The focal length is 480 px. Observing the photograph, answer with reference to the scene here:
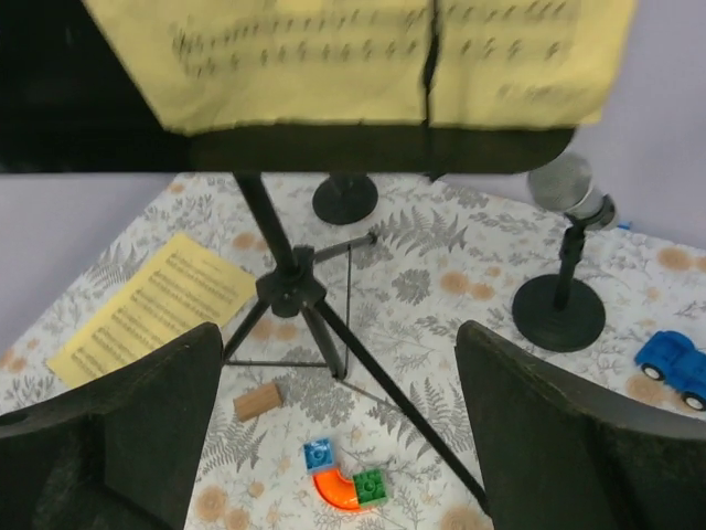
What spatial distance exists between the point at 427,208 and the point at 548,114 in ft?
1.90

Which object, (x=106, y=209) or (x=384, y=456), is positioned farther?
(x=106, y=209)

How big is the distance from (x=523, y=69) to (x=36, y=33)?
0.23m

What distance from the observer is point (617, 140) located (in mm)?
604

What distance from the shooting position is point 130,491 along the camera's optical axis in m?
0.08

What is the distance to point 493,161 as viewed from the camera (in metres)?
0.21

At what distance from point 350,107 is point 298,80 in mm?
27

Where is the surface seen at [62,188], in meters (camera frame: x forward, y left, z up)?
(0.807, 0.502, 0.132)

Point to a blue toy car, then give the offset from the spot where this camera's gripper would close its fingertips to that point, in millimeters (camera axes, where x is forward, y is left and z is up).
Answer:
(688, 369), offset (381, -376, -95)

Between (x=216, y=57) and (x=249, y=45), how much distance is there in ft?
0.06

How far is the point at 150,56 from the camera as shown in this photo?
0.692 ft

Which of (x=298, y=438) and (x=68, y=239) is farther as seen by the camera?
(x=68, y=239)

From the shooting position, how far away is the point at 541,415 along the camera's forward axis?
3.37 inches

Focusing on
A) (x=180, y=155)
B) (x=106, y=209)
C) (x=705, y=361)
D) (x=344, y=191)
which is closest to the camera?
(x=180, y=155)

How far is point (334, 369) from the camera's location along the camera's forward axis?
0.59 metres

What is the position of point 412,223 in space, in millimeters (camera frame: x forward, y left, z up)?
(768, -94, 66)

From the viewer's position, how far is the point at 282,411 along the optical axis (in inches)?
24.29

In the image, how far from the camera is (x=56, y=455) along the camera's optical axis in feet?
0.20
